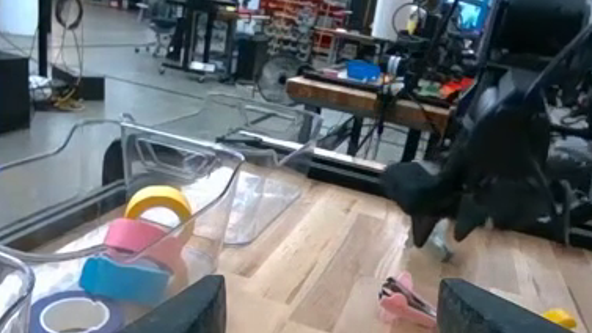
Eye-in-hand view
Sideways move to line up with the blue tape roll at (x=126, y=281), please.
Left: 12.8 cm.
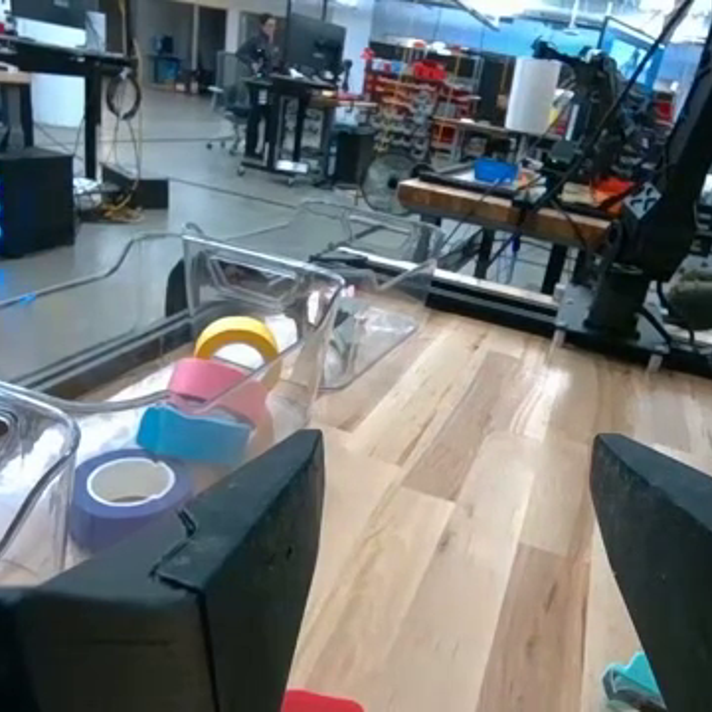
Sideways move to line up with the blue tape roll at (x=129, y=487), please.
Left: 15.3 cm.
